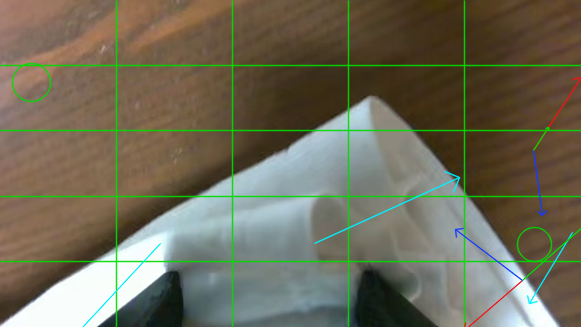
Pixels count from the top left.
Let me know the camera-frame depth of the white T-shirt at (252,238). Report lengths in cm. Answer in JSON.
{"result_cm": 9.5}
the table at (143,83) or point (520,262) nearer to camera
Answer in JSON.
{"result": "point (520,262)"}
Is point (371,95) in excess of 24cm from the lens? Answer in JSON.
{"result": false}
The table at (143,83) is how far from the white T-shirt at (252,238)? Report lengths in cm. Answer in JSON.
{"result_cm": 6.4}
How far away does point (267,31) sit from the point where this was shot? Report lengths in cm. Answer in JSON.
{"result_cm": 10.8}
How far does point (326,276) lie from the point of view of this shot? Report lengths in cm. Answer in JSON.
{"result_cm": 9.3}
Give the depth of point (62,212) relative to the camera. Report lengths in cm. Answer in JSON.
{"result_cm": 12.3}
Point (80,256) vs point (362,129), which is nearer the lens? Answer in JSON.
{"result": "point (362,129)"}
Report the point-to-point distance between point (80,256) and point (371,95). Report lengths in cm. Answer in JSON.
{"result_cm": 11.1}
